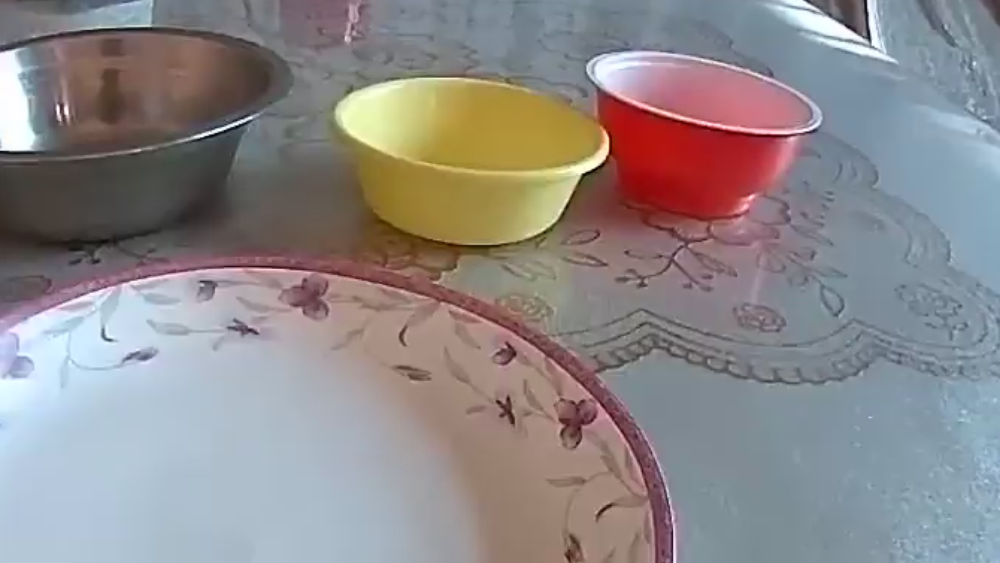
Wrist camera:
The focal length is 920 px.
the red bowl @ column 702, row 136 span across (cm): 9
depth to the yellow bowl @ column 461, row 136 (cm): 42
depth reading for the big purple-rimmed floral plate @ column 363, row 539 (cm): 23
